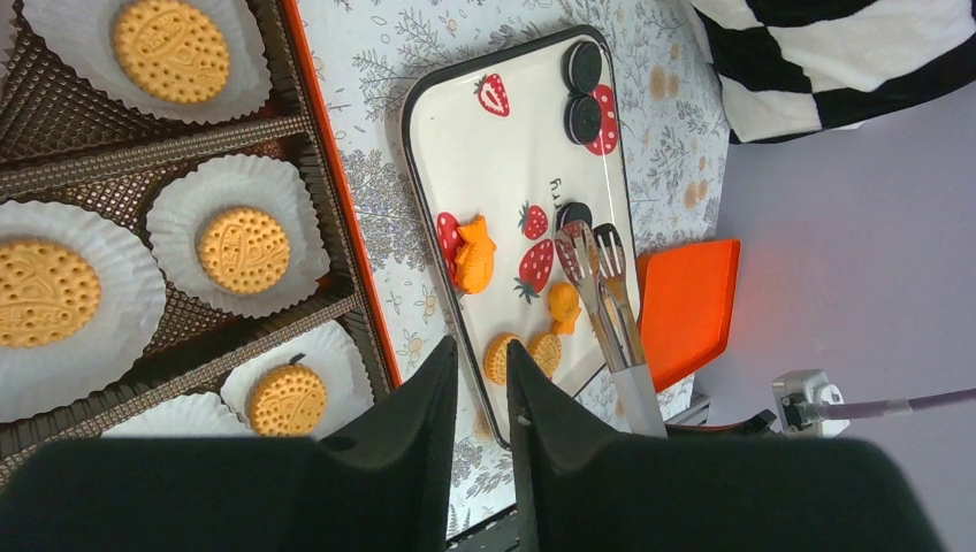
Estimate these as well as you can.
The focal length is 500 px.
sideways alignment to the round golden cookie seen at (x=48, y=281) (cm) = left: 19.4
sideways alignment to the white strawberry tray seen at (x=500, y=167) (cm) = right: 1.0
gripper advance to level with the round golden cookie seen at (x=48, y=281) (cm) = 5.8
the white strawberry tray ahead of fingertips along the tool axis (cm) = 26.4
